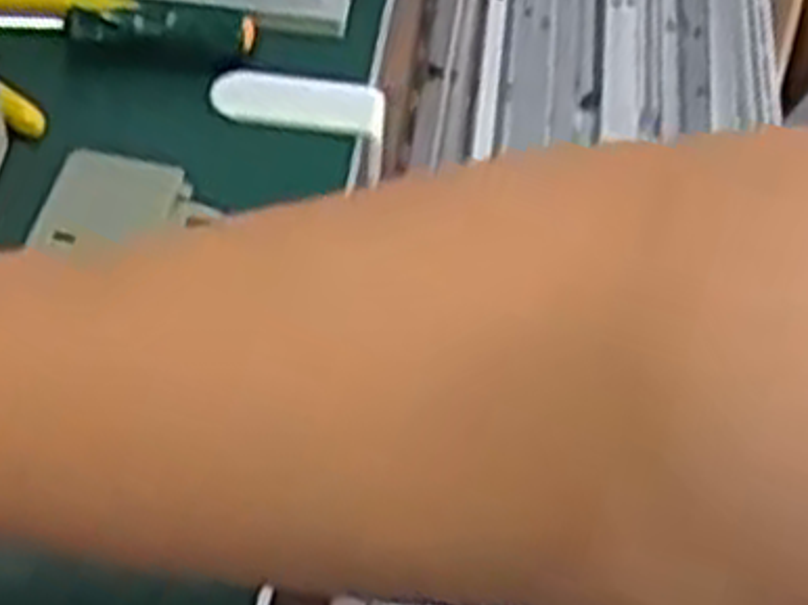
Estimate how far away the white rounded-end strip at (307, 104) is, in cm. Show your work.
Endpoints: (208, 91), (384, 114)
Physical size ~ 6.5 cm
Apparent size = sqrt((384 - 208)**2 + (114 - 91)**2) = 177 px
Focal length ~ 1640 px
Distance from the camera = focal length * physical size / apparent size = 1640 * 6.5 / 177 = 60.2 cm
